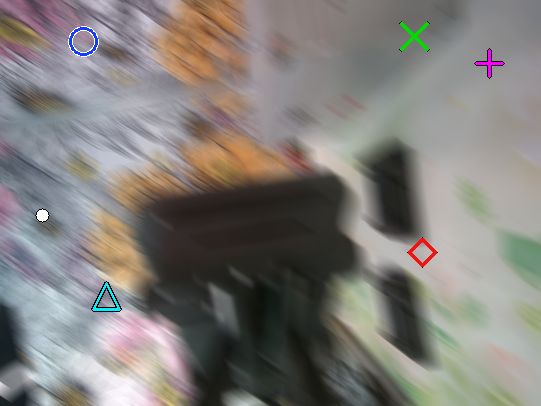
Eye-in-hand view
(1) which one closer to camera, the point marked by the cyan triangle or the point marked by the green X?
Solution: point marked by the green X
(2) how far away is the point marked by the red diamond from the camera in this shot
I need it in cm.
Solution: 29.2
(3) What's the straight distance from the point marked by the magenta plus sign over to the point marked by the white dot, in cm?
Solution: 96.2
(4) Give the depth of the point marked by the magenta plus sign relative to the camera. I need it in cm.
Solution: 18.8
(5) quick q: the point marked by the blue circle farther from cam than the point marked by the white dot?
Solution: no
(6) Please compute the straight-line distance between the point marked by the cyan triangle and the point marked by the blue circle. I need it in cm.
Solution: 61.2
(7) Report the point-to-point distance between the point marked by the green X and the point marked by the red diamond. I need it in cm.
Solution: 22.0
